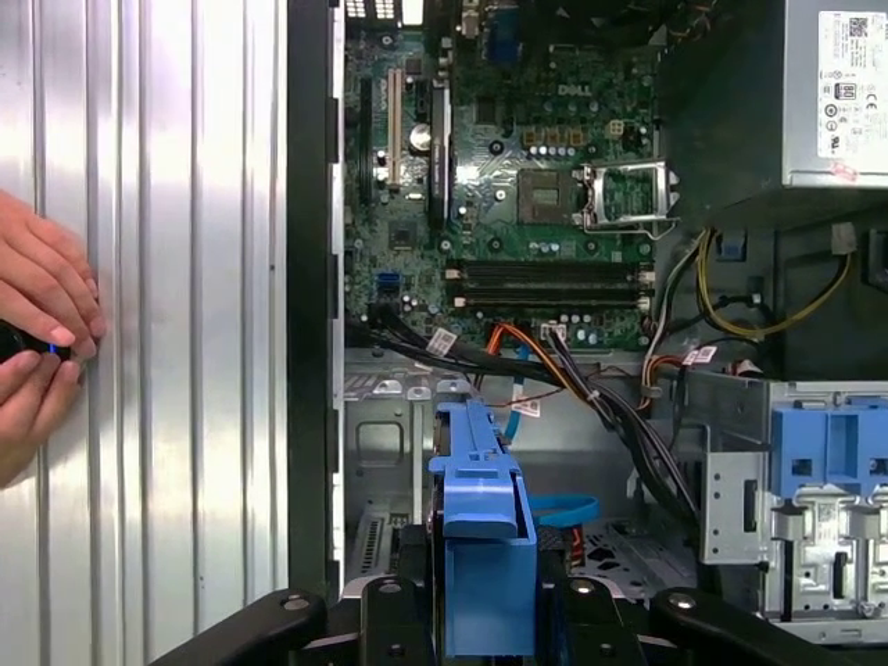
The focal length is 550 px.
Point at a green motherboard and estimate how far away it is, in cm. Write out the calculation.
Location: (504, 250)
Edge pixels: (487, 334), (506, 64)
Span in pixels = √((506 − 487)² + (334 − 64)²) = 271 px
Actual span ≈ 20.9 cm
Depth = focal length × actual span ÷ span in pixels = 550 × 20.9 ÷ 271 = 42.4 cm
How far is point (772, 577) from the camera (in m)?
0.296
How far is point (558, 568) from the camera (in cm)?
13.0
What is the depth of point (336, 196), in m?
0.269
